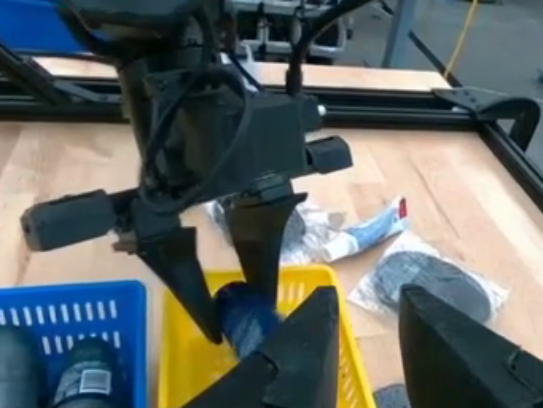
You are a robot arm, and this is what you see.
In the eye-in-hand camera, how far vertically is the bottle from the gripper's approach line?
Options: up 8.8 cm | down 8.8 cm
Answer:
down 8.8 cm
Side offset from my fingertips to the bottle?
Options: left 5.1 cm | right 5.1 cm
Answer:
left 5.1 cm
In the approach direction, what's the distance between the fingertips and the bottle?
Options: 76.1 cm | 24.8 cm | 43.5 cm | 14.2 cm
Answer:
14.2 cm
